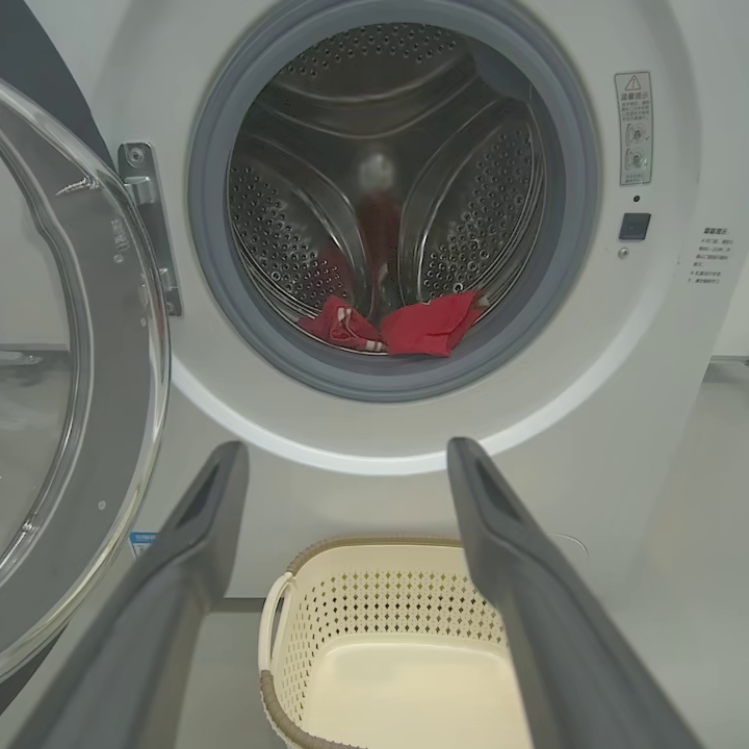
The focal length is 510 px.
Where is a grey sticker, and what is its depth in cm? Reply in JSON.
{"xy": [633, 81], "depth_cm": 35.1}
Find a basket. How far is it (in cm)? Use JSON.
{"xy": [387, 672], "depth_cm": 52.8}
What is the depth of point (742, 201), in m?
0.372
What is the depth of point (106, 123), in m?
0.370
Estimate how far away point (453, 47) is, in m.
0.386
